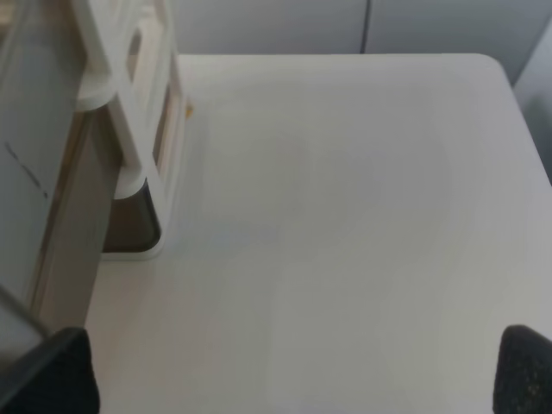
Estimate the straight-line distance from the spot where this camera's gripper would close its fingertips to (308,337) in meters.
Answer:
0.344

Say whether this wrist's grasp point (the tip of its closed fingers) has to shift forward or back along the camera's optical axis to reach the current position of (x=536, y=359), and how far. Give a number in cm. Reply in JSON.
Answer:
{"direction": "back", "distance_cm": 2.3}

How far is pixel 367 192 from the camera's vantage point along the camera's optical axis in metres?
0.546

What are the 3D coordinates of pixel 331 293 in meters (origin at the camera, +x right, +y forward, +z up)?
(0.049, 0.478, -0.078)

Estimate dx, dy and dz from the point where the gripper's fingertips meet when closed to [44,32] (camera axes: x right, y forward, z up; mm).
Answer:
(-130, 170, 126)

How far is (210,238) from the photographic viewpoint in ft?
1.653

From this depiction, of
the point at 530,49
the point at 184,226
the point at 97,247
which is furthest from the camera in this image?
the point at 530,49

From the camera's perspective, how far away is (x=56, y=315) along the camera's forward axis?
313mm

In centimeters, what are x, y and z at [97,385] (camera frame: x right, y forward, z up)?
(-3.6, 10.6, -3.6)

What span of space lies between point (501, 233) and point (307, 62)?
0.305m

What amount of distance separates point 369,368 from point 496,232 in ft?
0.650

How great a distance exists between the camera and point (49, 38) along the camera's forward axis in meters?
0.296

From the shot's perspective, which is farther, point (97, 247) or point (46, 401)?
point (97, 247)

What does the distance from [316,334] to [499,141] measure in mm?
316

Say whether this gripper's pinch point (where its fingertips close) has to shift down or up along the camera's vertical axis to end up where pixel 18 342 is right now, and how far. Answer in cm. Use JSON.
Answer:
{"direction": "down", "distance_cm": 3.8}

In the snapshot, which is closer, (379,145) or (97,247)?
(97,247)

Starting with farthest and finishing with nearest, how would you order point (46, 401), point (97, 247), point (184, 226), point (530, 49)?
1. point (530, 49)
2. point (184, 226)
3. point (97, 247)
4. point (46, 401)

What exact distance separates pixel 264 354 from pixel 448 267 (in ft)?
0.640

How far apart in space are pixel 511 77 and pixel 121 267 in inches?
26.30

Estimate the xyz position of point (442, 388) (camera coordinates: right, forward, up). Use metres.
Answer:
(0.136, 0.438, -0.149)

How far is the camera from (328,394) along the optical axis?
429 mm

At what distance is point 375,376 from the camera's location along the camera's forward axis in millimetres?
440

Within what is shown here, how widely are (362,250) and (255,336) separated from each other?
13.4cm

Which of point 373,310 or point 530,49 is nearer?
point 373,310

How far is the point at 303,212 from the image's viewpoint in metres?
0.527

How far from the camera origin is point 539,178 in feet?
1.876

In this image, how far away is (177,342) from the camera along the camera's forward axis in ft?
1.460
